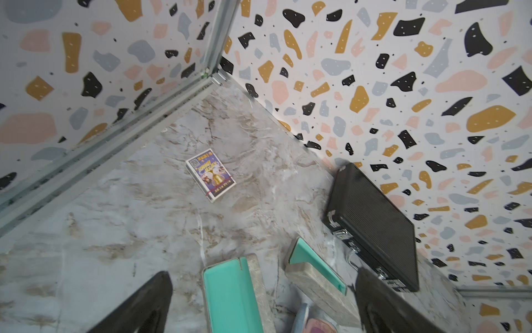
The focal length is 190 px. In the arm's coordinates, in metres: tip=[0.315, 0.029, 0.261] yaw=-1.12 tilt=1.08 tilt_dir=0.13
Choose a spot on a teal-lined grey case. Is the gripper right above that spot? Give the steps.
Teal-lined grey case: at (233, 294)
Spot straight below the gripper: (178, 285)
Gap right in the image ≈ 0.087 m
Gap up in the image ≈ -0.012 m
Image right, in the arm's axes = (cos(yaw), sin(yaw)) = (cos(-1.12), sin(-1.12)) = (0.436, -0.900)
Image up, in the arm's axes = (-sin(yaw), cos(yaw)) = (0.900, 0.436)
Move = gap right × image right + gap up × image up = 0.087 × (0.436, -0.900) + (-0.012) × (0.900, 0.436) = (0.027, -0.084) m
Target = tip + move = (0.315, 0.029) + (0.027, -0.084) = (0.342, -0.055) m
Length of the move = √(0.027² + (-0.084)²) = 0.088 m
Lined up (within 0.02 m)? 0.088 ≥ 0.02, so no
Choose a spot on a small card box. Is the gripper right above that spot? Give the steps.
Small card box: at (211, 174)
Spot straight below the gripper: (178, 285)
Gap right in the image ≈ 0.019 m
Gap up in the image ≈ 0.176 m
Image right, in the arm's axes = (cos(yaw), sin(yaw)) = (cos(-1.12), sin(-1.12)) = (0.436, -0.900)
Image up, in the arm's axes = (-sin(yaw), cos(yaw)) = (0.900, 0.436)
Move = gap right × image right + gap up × image up = 0.019 × (0.436, -0.900) + 0.176 × (0.900, 0.436) = (0.167, 0.060) m
Target = tip + move = (0.315, 0.029) + (0.167, 0.060) = (0.482, 0.089) m
Length of the move = √(0.167² + 0.060²) = 0.177 m
Lined up (within 0.02 m)? 0.177 ≥ 0.02, so no
